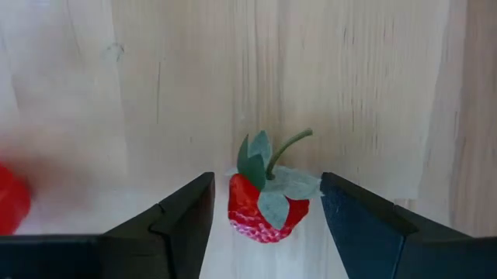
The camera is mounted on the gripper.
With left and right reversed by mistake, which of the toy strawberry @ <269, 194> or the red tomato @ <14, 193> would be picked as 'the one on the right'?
the red tomato
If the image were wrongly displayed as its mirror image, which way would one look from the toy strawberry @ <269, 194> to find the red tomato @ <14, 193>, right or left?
right
